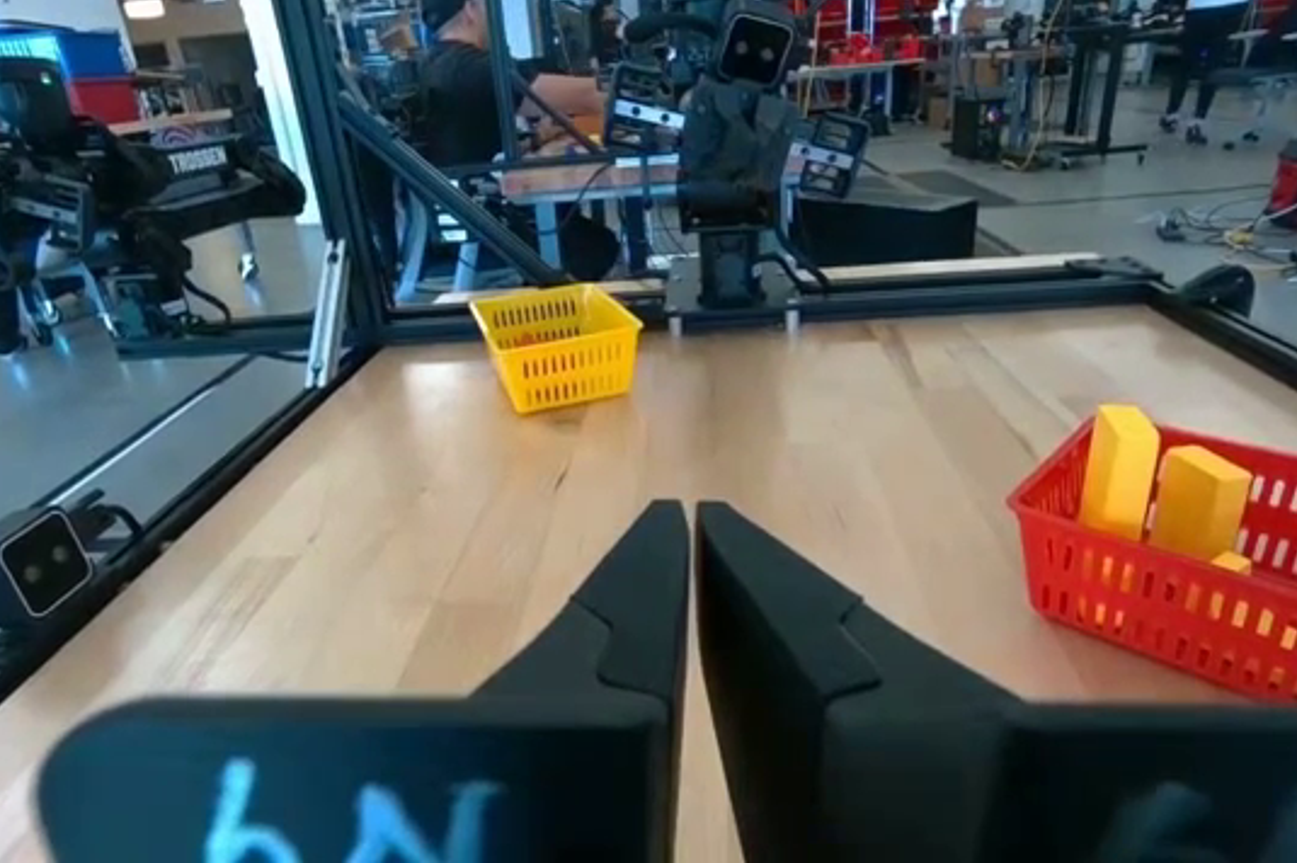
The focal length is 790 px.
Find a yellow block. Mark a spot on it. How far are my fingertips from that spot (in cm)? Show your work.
Where the fingertips would meet: pixel (685, 557), depth ≈ 10.9 cm
Yellow block: pixel (1123, 454), depth ≈ 29.8 cm
Forward = object depth - fingertip depth = 29.8 - 10.9 = 18.9 cm
Right of the fingertips ≈ 18.7 cm
Down from the fingertips ≈ -0.7 cm
Distance = √(forward² + right² + down²) = √(18.9² + 18.7² + (-0.7)²) = 26.6 cm
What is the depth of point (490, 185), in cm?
200.8
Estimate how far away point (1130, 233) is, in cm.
362.2
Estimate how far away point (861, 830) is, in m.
0.053
